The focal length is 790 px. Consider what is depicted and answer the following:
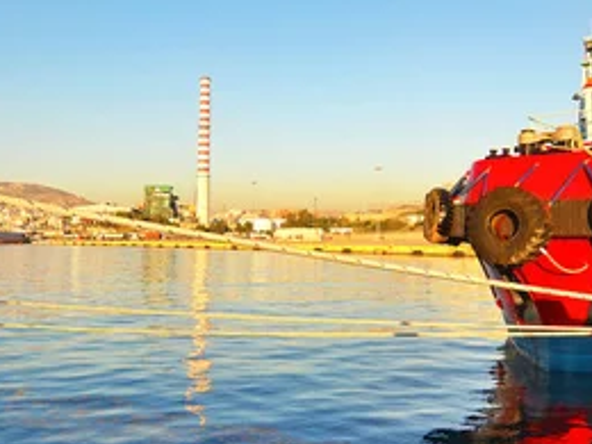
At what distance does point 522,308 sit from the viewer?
15756 mm

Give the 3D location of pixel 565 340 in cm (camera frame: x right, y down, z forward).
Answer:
(531, 233, 1515)

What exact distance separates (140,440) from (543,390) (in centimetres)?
789

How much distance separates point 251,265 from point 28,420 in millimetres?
66996

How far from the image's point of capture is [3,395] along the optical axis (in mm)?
14583

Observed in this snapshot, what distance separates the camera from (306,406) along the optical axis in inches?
533

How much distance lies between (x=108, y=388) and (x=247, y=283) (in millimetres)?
33487

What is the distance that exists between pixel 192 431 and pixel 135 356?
846cm

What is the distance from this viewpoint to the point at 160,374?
17.0 meters

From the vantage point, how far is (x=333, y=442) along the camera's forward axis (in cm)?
1098

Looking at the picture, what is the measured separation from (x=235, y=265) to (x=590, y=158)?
218 feet

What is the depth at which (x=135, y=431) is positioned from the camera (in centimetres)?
1166

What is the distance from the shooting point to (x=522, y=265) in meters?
14.0

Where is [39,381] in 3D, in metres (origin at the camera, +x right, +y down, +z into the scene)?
(-5.11, 3.20, 16.09)

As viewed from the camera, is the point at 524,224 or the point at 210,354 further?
the point at 210,354

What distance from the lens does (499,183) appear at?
585 inches

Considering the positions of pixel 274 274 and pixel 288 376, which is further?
pixel 274 274

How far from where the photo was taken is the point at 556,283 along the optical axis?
46.7 ft

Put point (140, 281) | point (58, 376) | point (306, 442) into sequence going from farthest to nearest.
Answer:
point (140, 281), point (58, 376), point (306, 442)

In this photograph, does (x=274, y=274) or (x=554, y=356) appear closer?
(x=554, y=356)

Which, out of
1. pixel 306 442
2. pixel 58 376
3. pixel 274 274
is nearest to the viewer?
pixel 306 442

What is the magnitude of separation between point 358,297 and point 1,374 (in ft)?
74.0

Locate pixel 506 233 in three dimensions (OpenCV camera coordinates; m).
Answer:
(3.84, 0.21, 14.08)
